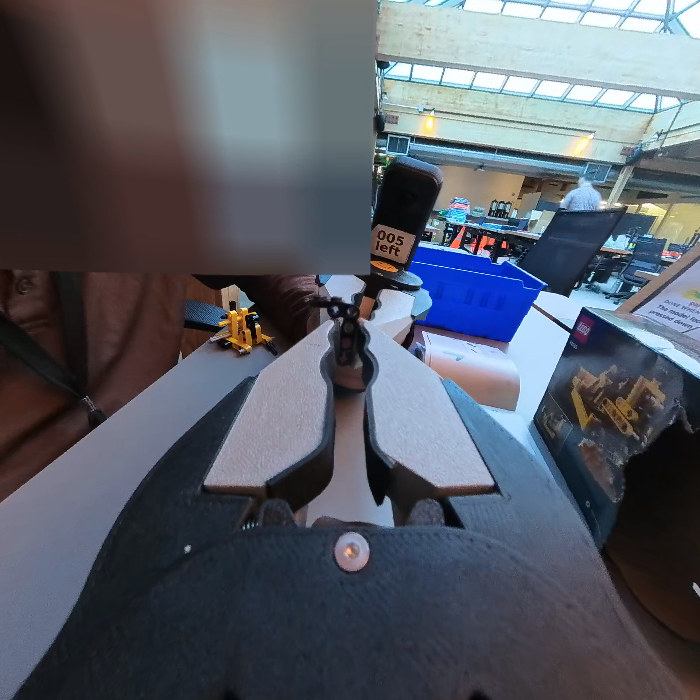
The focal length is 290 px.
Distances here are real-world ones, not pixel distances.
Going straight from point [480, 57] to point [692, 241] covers 417.2 centimeters.
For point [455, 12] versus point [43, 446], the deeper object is point [455, 12].
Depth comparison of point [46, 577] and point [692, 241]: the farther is point [692, 241].
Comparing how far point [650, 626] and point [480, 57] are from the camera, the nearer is point [650, 626].
